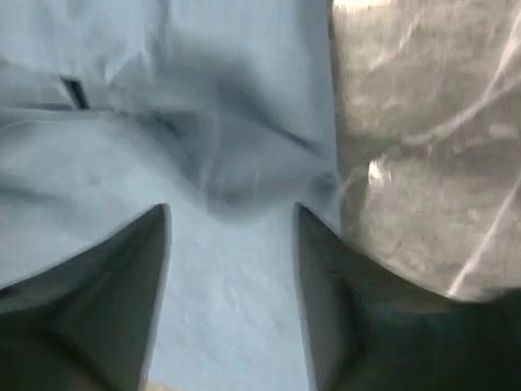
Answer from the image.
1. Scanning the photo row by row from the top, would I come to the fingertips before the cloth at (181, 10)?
No
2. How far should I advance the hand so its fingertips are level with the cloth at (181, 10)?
~9.0 cm
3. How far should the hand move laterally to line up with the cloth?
Left by 2.3 cm
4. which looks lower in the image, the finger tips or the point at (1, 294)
The point at (1, 294)
